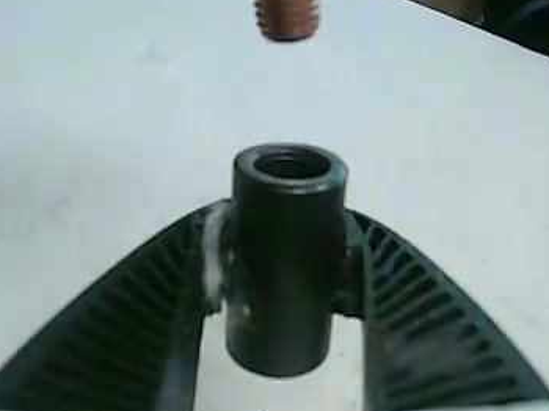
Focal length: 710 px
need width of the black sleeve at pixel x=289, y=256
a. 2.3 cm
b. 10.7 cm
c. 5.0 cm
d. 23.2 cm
a
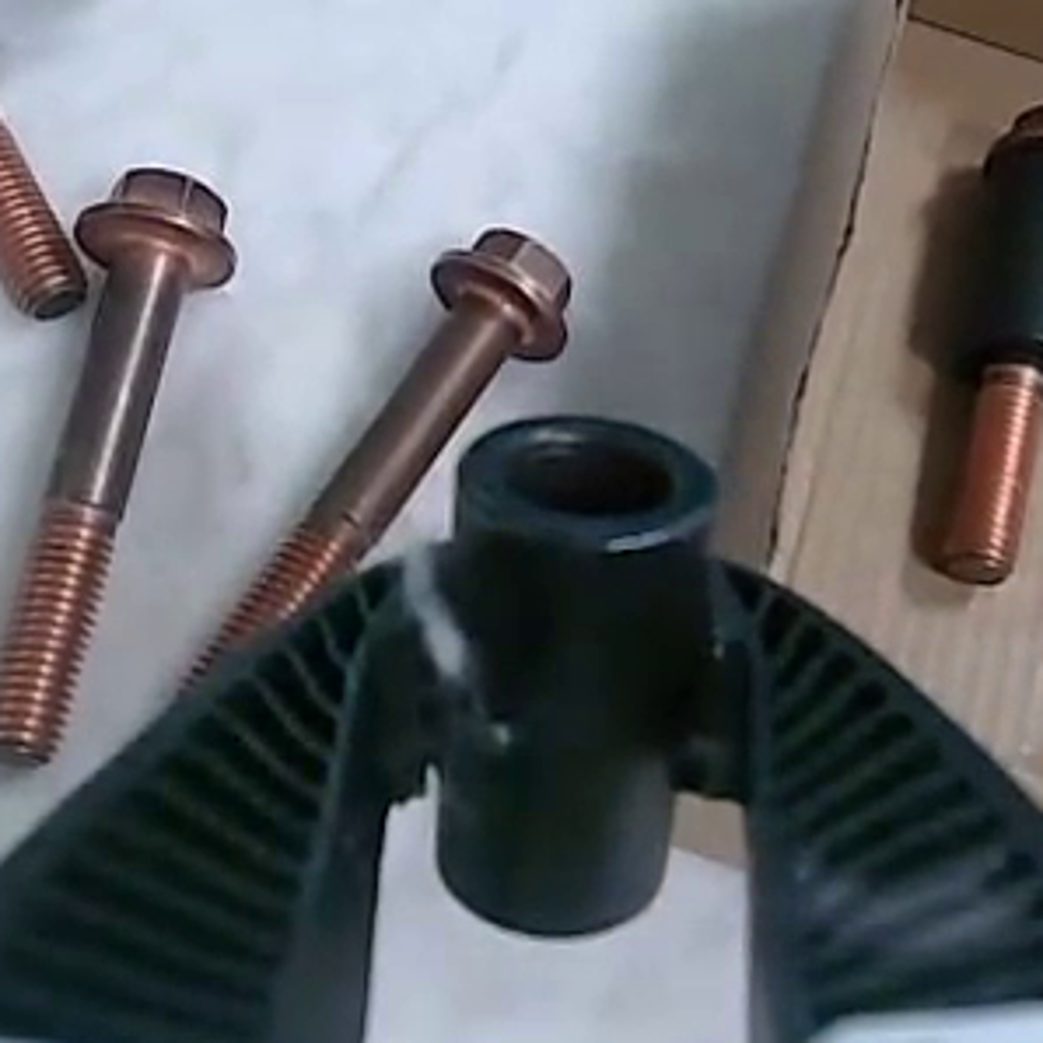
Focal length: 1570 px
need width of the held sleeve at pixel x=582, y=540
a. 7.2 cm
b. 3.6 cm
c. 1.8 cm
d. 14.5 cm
c
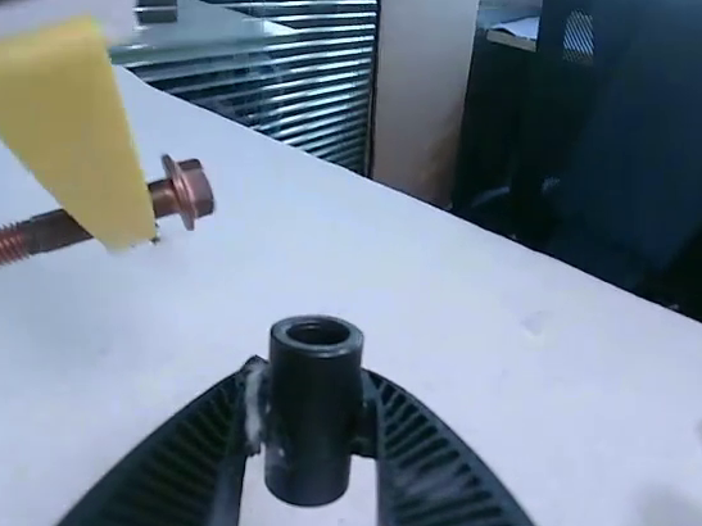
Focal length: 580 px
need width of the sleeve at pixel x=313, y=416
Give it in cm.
2.2 cm
